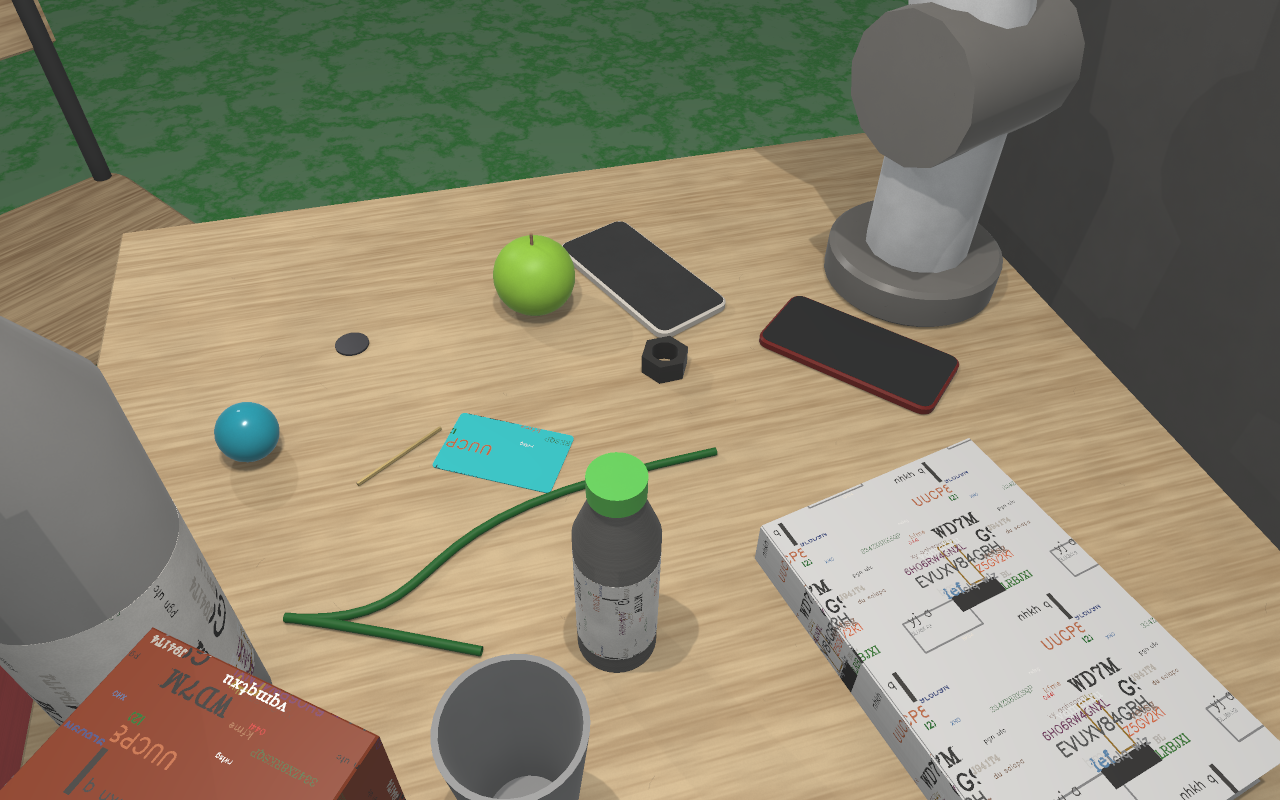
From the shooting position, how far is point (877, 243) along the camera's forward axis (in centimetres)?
74.0

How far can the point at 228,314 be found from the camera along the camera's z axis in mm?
734

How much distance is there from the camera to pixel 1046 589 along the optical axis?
524mm

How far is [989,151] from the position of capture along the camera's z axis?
2.170ft

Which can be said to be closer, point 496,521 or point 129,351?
point 496,521

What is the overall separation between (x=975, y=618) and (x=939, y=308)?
0.953ft

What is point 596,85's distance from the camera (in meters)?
2.784

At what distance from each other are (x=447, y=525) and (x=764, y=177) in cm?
49.3

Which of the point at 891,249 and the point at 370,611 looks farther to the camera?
the point at 891,249

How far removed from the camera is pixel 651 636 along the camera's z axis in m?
0.511

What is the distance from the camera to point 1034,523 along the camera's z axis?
55.7 cm

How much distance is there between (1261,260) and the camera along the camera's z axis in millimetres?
678

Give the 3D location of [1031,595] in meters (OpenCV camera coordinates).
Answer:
(0.224, 0.112, 0.521)

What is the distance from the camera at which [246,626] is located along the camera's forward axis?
53.6cm

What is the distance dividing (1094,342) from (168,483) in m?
0.798

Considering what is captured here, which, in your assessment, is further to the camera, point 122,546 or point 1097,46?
point 1097,46

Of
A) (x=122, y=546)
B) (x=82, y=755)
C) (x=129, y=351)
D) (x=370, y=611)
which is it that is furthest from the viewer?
(x=129, y=351)

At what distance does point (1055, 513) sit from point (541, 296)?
397mm

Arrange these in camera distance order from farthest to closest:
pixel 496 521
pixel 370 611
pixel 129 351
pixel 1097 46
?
pixel 1097 46 → pixel 129 351 → pixel 496 521 → pixel 370 611

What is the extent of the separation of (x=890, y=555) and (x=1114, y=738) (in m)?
0.144

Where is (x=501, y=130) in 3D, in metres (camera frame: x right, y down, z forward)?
(-0.392, -0.764, 2.581)

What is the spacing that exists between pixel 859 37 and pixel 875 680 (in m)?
2.981

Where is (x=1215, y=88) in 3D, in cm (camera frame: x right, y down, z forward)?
(43.5, -23.6, 68.9)
